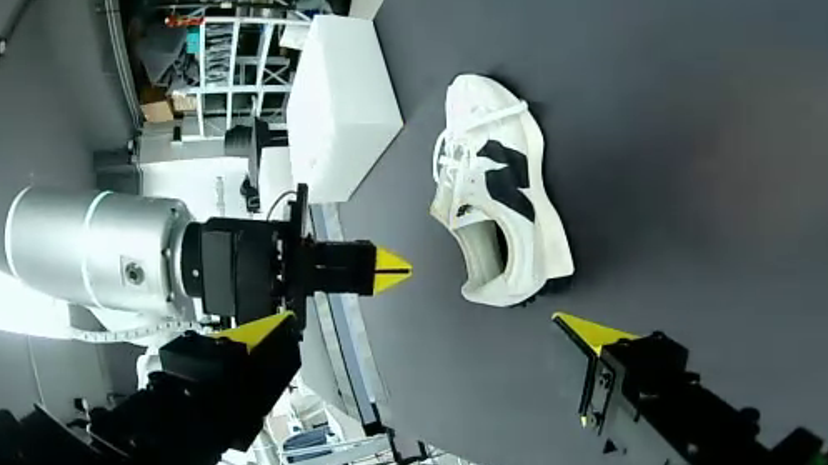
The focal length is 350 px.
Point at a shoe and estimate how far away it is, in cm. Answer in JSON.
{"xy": [495, 199], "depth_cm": 34.9}
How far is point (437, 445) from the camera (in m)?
0.647
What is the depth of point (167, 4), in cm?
223.9
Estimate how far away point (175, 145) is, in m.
4.176
